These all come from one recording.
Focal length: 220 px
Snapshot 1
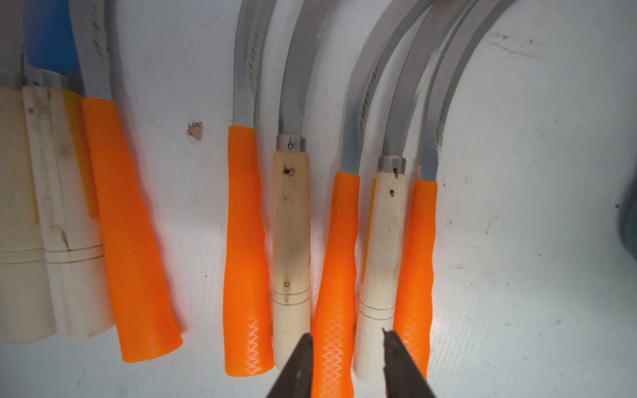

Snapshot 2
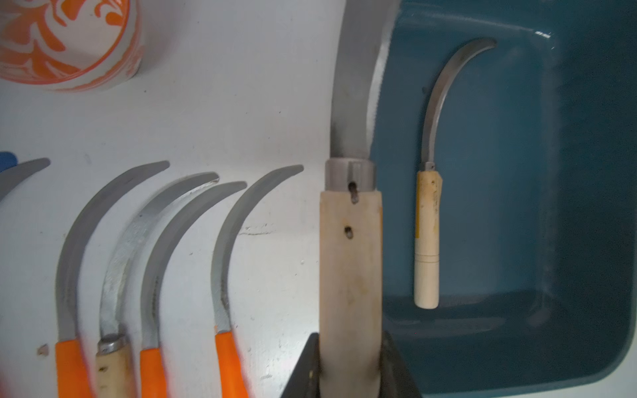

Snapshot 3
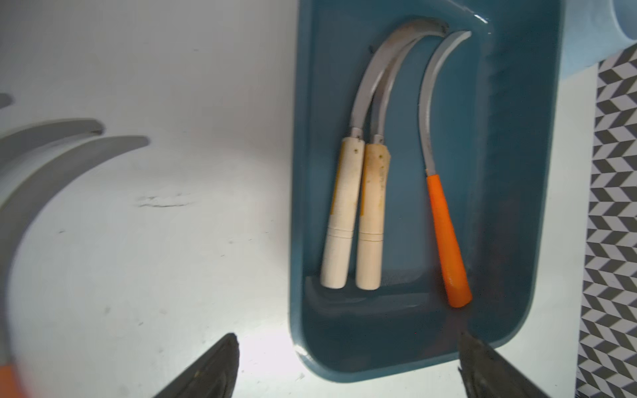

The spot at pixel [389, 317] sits 0.223 m from the camera.
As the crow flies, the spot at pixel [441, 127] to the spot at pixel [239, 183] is 0.230 m.
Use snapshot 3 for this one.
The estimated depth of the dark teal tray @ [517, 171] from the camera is 0.239 m.
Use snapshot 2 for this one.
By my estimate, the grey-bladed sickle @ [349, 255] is 0.082 m from the camera.
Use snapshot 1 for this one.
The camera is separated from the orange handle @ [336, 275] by 0.137 m.
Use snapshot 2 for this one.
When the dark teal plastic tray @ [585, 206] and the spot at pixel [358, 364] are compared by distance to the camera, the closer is the spot at pixel [358, 364].
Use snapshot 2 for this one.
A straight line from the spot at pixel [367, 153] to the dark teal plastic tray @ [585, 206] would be 0.285 m long.
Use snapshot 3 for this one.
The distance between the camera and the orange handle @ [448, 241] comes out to 0.245 m.
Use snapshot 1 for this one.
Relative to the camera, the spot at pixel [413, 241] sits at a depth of 0.141 m.
